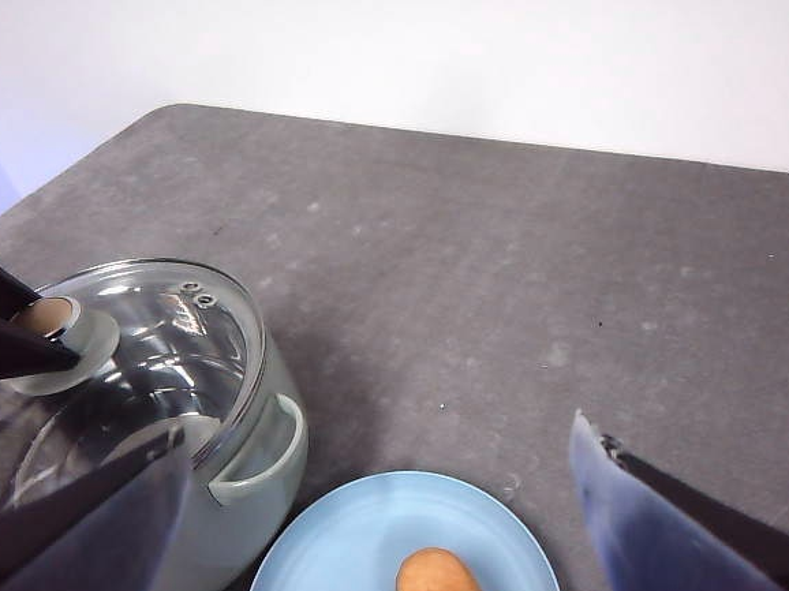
1. Gripper needs clearance from the plate at (332, 565). Right or left?
Right.
2. In the camera frame, which vertical direction should the end effector take to avoid the plate at (332, 565): down or up?
Up.
3. Is the lid at (183, 355) farther than 20 cm from the gripper's fingertips by straight-line distance? (yes/no)
Yes.
